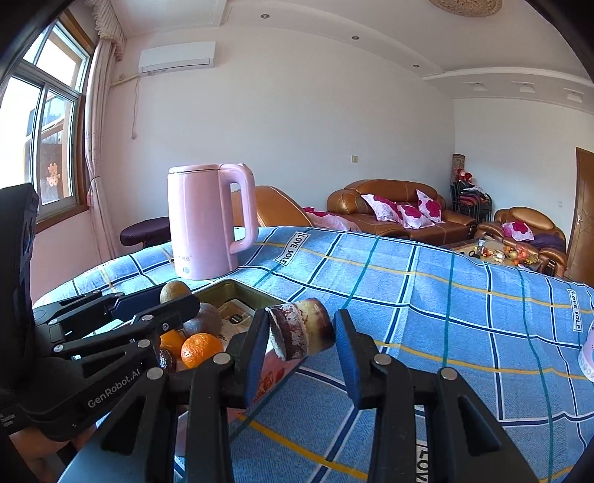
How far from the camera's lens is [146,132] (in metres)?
1.614

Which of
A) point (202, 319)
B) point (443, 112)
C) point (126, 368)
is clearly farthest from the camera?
point (443, 112)

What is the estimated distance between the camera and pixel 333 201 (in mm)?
2511

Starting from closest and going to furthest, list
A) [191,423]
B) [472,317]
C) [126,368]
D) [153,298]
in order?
1. [191,423]
2. [126,368]
3. [153,298]
4. [472,317]

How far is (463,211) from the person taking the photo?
3008 mm

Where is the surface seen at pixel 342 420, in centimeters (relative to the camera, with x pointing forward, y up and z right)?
(15.9, -14.3, 3.7)

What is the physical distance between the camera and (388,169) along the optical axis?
2867 mm

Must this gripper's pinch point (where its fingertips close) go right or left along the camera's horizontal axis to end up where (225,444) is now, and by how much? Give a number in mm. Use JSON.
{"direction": "left", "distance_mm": 21}

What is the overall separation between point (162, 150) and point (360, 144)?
2303mm

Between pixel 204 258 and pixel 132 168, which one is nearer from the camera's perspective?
pixel 204 258

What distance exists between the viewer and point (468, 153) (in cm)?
310.6

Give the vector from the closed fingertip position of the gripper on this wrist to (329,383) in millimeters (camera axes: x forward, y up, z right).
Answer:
(69, -89, 29)

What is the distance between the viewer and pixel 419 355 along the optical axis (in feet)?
0.719

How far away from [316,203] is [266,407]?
255.1 cm

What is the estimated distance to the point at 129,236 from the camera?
1419 mm

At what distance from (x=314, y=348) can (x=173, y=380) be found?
0.231 ft

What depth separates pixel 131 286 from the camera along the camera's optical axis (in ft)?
1.155

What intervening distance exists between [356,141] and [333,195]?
31.39 inches

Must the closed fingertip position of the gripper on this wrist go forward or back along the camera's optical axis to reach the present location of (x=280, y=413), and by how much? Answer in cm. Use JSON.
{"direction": "forward", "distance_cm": 3.7}

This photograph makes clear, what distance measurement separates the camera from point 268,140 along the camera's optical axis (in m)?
2.160

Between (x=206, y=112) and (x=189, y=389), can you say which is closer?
(x=189, y=389)

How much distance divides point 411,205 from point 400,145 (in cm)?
100.6

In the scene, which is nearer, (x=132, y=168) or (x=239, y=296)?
(x=239, y=296)

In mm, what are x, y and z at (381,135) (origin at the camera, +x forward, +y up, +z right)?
(2659, 1642, 1110)

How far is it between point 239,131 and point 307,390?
2.371 m

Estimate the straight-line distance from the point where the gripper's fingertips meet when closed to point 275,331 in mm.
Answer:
22

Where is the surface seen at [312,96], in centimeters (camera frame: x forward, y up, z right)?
(215.9, 183.5, 15.1)
